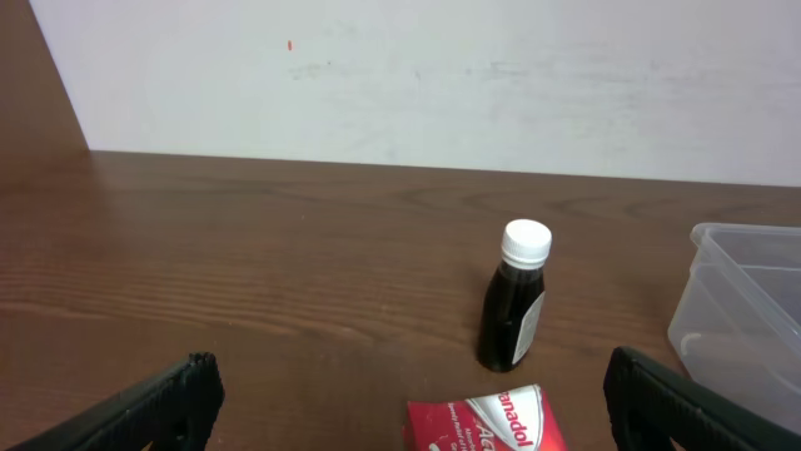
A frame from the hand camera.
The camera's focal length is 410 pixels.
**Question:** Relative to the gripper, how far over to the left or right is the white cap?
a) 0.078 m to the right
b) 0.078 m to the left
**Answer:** a

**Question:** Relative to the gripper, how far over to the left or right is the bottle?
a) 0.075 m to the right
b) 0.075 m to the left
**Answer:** a

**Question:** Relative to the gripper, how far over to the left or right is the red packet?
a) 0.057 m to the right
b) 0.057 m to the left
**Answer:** a

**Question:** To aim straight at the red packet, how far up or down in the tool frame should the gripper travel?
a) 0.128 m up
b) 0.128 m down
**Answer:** b

